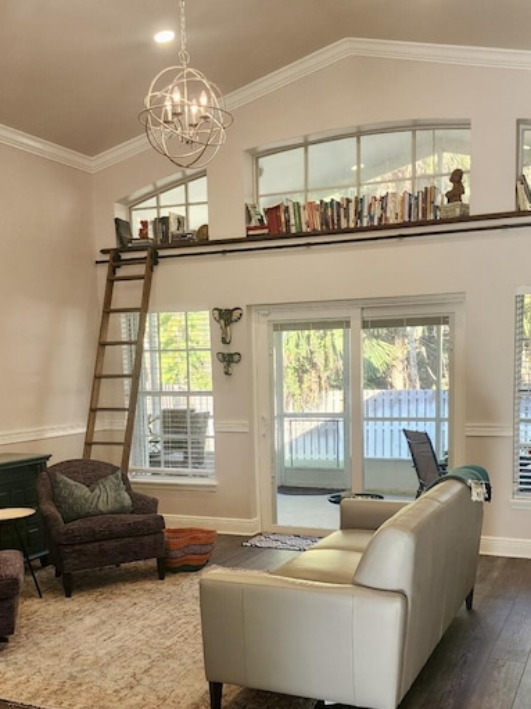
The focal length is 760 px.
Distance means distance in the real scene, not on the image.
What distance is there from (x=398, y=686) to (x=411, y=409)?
3.60 metres

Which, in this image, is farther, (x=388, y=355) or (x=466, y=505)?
(x=388, y=355)

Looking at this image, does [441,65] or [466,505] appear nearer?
[466,505]

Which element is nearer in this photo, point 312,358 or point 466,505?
point 466,505

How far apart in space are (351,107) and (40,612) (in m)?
4.52

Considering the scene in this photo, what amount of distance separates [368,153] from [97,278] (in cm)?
279

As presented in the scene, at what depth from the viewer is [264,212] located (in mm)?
6790

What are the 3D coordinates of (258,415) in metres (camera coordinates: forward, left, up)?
(6.81, 0.06, -0.56)

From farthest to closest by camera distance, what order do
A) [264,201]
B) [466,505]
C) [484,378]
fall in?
[264,201] → [484,378] → [466,505]

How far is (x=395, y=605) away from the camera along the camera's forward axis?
2843 mm

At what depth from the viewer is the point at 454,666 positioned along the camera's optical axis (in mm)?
3609

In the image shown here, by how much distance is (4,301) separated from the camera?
6320mm

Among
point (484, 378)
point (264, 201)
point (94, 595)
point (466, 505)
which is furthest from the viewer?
point (264, 201)

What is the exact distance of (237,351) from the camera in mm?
6837

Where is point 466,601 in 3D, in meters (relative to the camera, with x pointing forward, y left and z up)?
(4.48, -1.24, -1.51)

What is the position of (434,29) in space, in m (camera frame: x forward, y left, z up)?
(5.65, -1.20, 2.27)

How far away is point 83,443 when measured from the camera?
7.15m

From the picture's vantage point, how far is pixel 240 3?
5323mm

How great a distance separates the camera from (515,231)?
5827mm

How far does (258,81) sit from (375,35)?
1084 millimetres

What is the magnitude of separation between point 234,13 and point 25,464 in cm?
351

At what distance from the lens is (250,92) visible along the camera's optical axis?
6.75 meters

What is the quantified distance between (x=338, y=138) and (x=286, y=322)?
1.61 m
